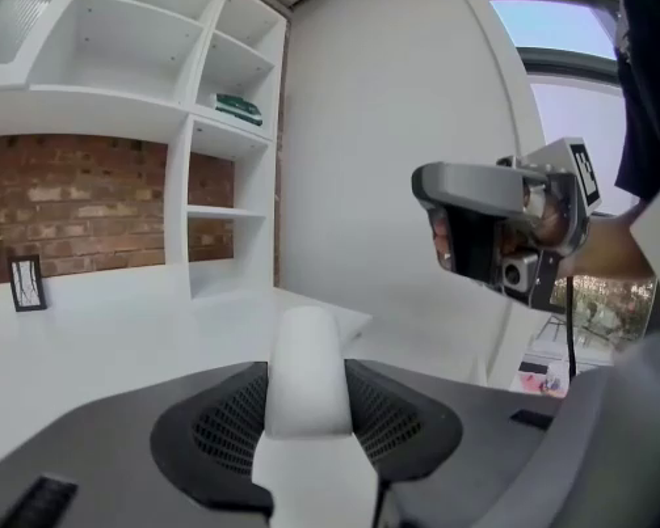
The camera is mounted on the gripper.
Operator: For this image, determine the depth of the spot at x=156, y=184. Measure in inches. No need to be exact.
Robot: 22in
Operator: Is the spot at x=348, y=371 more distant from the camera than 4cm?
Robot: yes
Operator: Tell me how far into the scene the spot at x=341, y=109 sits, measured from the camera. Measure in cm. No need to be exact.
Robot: 81cm
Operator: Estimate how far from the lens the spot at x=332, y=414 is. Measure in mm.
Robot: 74mm
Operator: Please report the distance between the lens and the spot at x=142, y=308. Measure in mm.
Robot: 393mm
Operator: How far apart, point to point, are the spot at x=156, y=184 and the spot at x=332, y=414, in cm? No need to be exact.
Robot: 88cm
